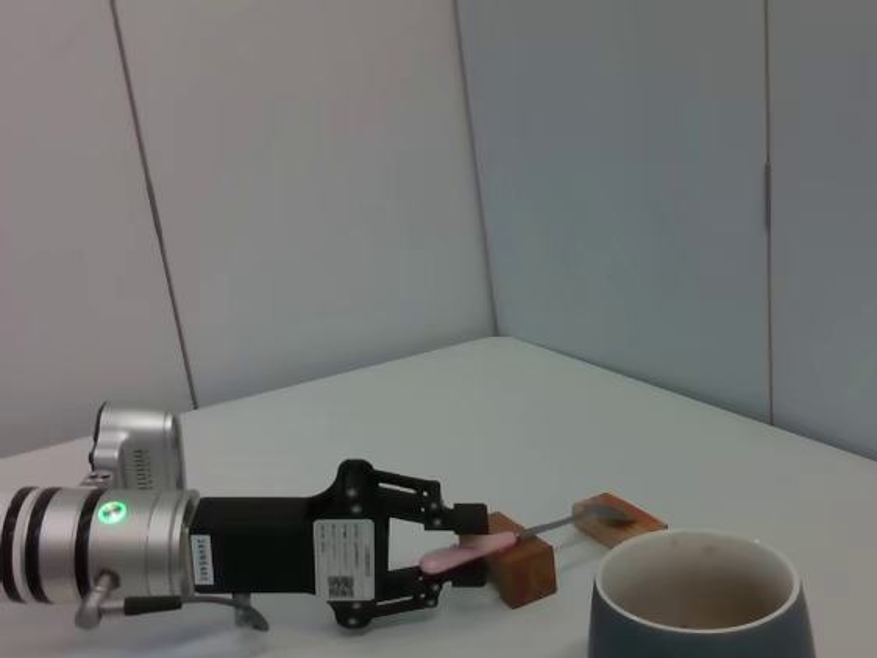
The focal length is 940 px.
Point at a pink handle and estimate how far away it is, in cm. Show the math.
Position in the image: (442, 560)
Edges: (420, 568), (515, 535)
Size in the image = √((515 − 420)² + (568 − 535)²) = 101 px
True size ≈ 5.8 cm
Distance = focal length × true size ÷ size in the image = 940 × 5.8 ÷ 101 = 54.0 cm
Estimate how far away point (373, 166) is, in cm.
97.6
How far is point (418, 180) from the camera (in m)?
1.002
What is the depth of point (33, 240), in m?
0.846
